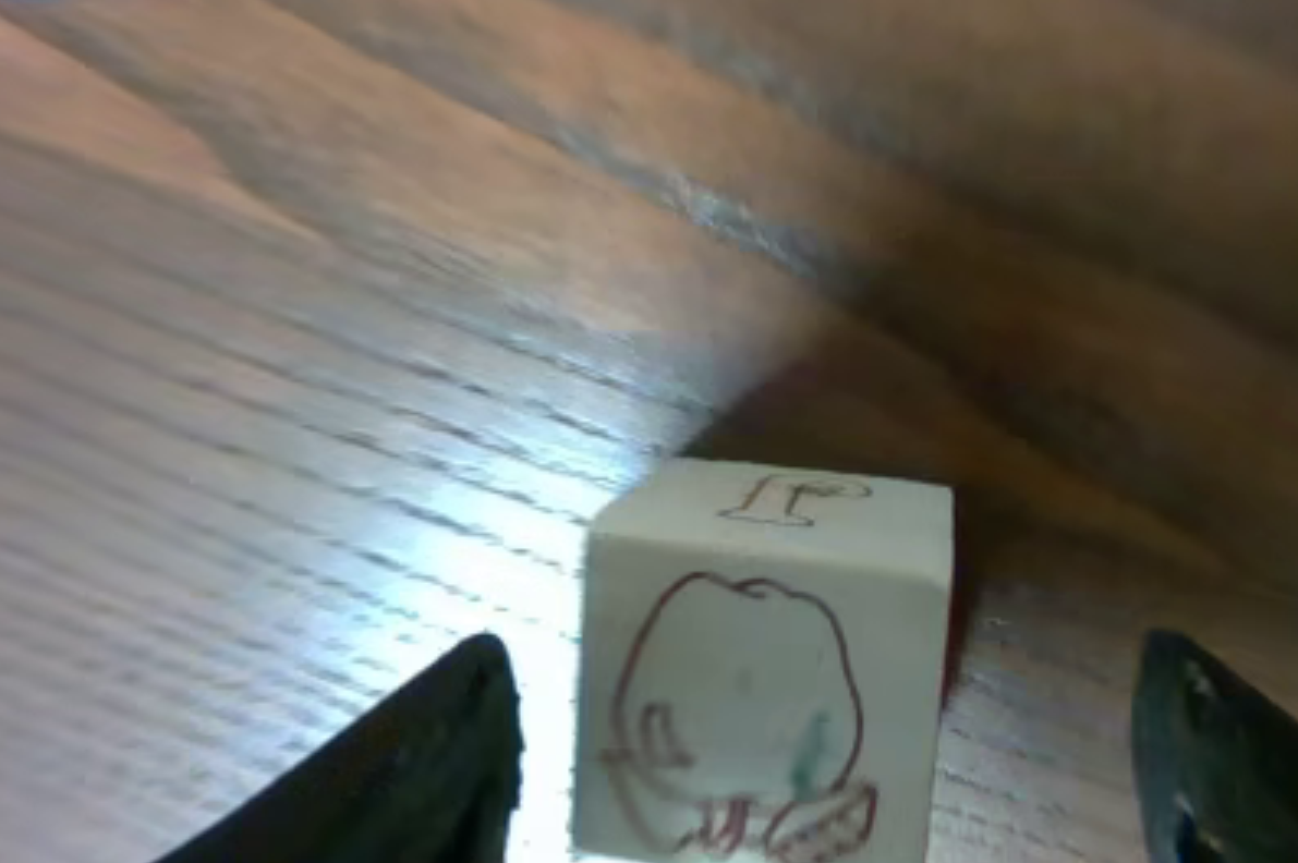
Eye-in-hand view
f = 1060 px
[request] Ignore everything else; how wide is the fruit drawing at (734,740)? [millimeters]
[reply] 20
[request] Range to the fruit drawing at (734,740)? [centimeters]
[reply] 8.5
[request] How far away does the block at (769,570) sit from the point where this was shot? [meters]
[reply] 0.084
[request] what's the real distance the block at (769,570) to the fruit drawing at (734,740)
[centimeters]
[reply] 1.4
